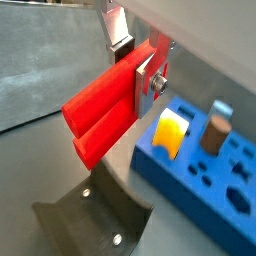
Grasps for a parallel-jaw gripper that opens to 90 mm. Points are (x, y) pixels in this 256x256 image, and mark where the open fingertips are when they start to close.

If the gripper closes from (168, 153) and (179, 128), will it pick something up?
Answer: Yes

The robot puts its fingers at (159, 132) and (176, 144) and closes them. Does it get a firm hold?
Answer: No

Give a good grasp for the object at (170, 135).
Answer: [[149, 125], [188, 148]]

